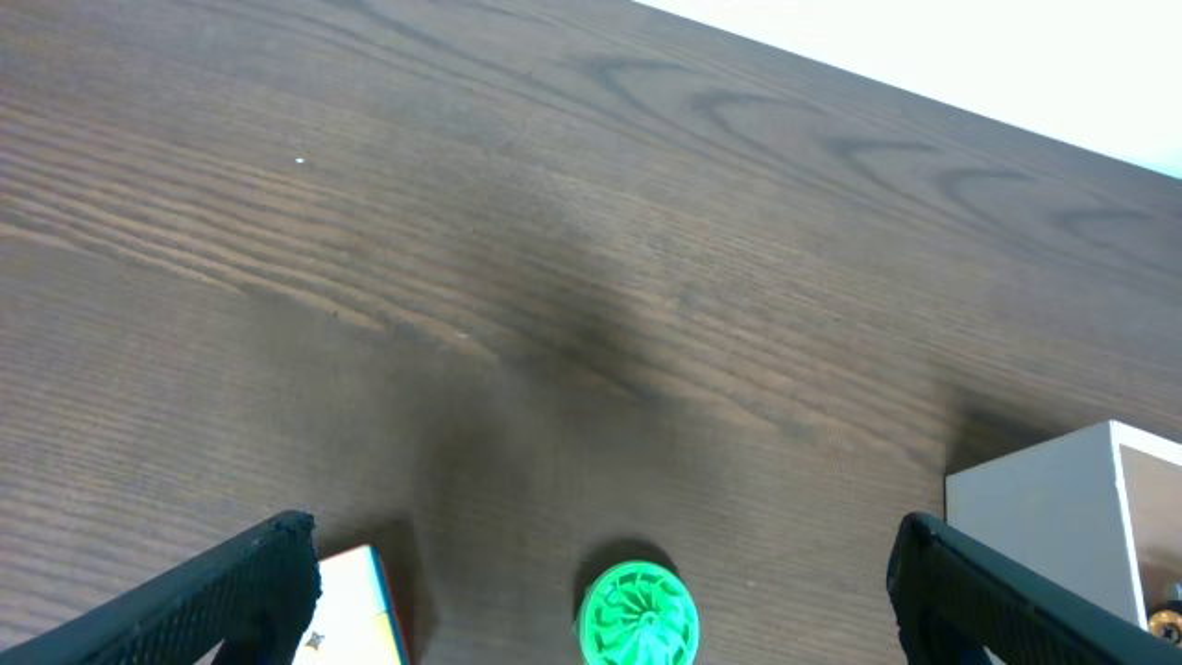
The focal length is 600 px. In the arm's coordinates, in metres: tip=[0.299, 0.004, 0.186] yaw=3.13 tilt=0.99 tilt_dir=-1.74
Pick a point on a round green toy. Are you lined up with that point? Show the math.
Round green toy: pixel (638, 612)
Where the gripper would land if lowered vertically: (491, 624)
Offset right in the image ~ 0.059 m
Offset up in the image ~ 0.004 m
Image right, in the arm's axes = (cos(yaw), sin(yaw)) = (cos(3.13), sin(3.13)) = (-1.000, 0.012)
Image up, in the arm's axes = (-sin(yaw), cos(yaw)) = (-0.012, -1.000)
Move = offset right * image right + offset up * image up = 0.059 * (-1.000, 0.012) + 0.004 * (-0.012, -1.000) = (-0.059, -0.003) m
Target = tip + move = (0.299, 0.004) + (-0.059, -0.003) = (0.240, 0.001) m
Length of the move = sqrt((-0.059)**2 + (-0.003)**2) = 0.059 m
Lined up (within 0.02 m)? 0.059 >= 0.02, so no
